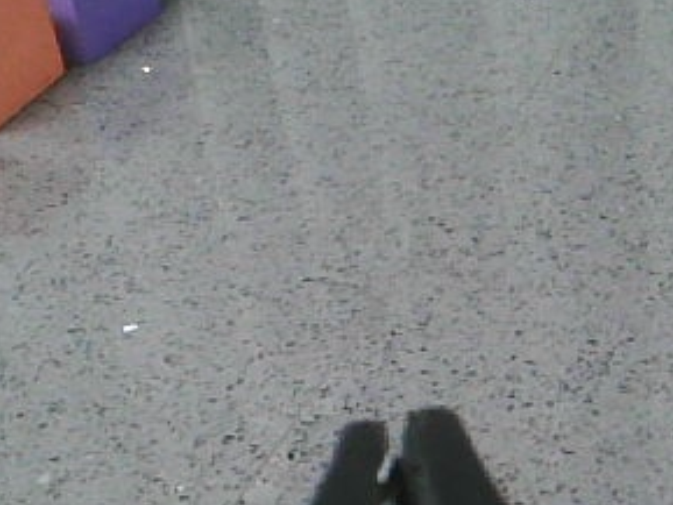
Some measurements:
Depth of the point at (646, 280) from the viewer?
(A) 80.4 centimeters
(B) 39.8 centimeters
(B)
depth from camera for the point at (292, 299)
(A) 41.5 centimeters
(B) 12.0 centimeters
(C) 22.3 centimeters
(A)
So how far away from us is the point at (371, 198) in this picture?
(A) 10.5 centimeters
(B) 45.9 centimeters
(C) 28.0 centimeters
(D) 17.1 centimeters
(B)
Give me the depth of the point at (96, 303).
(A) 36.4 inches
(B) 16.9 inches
(B)
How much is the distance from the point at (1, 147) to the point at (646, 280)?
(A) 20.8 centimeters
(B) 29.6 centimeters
(B)
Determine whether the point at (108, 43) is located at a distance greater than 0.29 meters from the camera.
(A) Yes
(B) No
(A)
